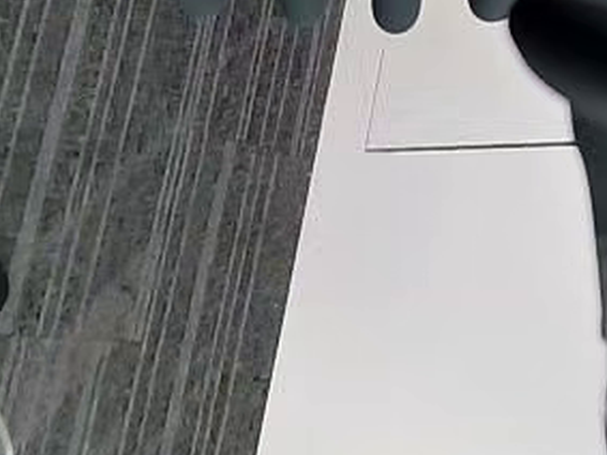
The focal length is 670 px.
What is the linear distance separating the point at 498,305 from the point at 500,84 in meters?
0.179

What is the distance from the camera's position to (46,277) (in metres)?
0.633

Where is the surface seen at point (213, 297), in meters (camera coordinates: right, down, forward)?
(-0.090, 0.069, 0.708)

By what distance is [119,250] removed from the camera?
0.660m

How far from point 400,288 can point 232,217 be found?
21.1 centimetres

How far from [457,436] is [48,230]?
1.292ft

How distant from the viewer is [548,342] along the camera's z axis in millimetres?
440

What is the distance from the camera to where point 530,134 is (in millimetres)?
481

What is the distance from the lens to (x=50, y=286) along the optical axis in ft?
2.086

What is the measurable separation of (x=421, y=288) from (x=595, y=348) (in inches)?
7.01

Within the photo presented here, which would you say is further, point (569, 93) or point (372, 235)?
point (372, 235)

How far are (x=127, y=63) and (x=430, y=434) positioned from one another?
0.431 m

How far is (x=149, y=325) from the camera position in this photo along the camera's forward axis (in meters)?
0.681

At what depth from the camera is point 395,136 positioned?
0.632m

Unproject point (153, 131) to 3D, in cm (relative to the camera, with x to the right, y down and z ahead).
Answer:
(-14.5, -9.4, 66.5)

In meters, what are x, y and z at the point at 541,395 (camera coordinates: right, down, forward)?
(0.158, 0.113, 0.438)

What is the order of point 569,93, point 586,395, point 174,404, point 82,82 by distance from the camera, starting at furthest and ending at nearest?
point 174,404 → point 82,82 → point 586,395 → point 569,93

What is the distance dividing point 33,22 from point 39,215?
170mm

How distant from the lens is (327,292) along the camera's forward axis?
2.259 feet

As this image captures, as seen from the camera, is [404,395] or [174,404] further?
[174,404]

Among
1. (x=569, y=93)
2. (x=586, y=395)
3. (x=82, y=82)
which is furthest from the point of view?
(x=82, y=82)

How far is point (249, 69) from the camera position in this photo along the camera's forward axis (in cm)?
70.7

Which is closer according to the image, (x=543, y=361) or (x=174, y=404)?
(x=543, y=361)
